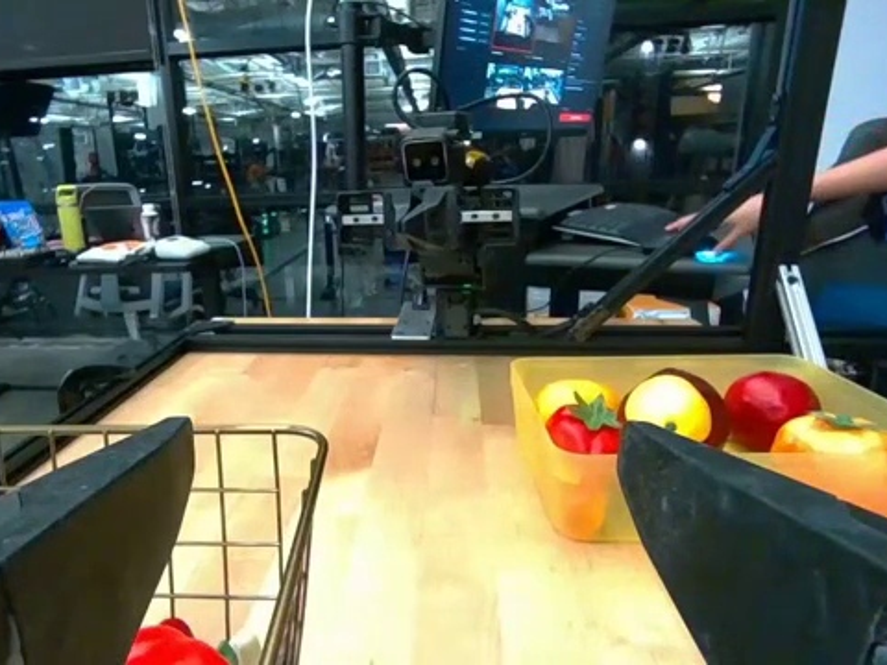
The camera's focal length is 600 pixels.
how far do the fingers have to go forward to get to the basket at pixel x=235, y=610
Looks like 6.9 inches.

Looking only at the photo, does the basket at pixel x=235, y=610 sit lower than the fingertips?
Yes.

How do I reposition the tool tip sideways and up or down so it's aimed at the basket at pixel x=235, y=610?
Translate 3.2 inches to the left and 8.4 inches down.

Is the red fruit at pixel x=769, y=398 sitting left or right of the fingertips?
Right, as far as I can tell.

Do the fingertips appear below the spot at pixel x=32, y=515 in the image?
No.

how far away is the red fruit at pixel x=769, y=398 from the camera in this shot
15.7 inches.

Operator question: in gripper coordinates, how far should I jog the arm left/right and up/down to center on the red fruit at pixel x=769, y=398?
The alignment correction needed for the red fruit at pixel x=769, y=398 in the gripper frame is 10.5 inches to the right and 4.7 inches down.

